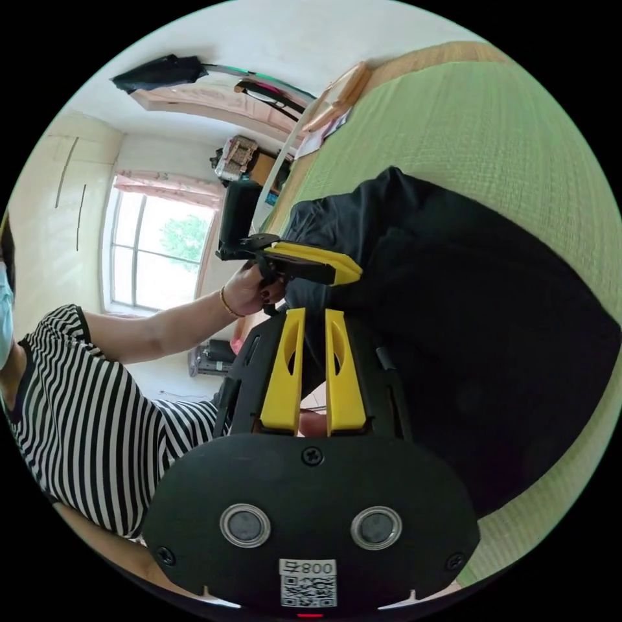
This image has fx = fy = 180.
Input: dist the spot at pixel (370, 221) to the spot at pixel (451, 198)? Give it in m.
Output: 0.16 meters
Input: Camera distance of the spot at pixel (183, 250)? Give it in m.
Output: 3.55 meters
Input: If I'm looking through this camera, how far away is the spot at pixel (262, 177)? Give it in m.
Output: 2.54 meters
